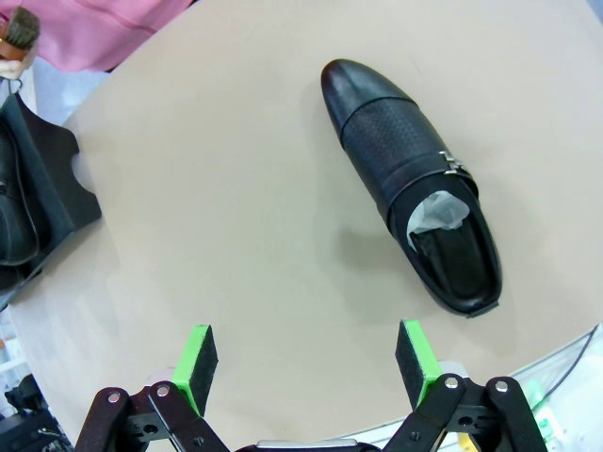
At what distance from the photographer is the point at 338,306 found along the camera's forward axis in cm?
36.5

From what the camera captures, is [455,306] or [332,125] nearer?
[455,306]

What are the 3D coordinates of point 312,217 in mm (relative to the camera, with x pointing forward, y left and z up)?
(363, -11, 17)

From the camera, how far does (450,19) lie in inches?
11.82

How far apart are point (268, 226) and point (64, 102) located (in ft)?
6.717

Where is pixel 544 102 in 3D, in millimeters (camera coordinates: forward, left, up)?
(283, -260, 141)

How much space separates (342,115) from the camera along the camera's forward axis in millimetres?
307

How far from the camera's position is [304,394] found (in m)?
0.385

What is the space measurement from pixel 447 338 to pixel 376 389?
101 millimetres

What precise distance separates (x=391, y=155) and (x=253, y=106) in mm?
181

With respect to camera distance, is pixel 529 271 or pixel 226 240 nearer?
pixel 529 271

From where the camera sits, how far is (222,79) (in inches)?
14.82

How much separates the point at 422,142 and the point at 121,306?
0.452 meters

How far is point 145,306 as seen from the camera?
438mm

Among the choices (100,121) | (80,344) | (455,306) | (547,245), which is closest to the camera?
(455,306)

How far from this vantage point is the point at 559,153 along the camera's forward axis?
284 millimetres

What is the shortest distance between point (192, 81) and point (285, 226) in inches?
8.68

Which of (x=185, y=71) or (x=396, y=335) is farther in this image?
(x=185, y=71)

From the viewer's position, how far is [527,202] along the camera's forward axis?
0.301 m

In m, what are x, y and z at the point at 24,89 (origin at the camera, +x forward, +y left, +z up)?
(1.779, 2.071, 1.071)

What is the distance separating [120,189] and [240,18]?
282mm

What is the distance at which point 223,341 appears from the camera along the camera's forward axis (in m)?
0.408

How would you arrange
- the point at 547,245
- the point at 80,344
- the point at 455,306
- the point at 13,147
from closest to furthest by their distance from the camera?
1. the point at 455,306
2. the point at 547,245
3. the point at 13,147
4. the point at 80,344
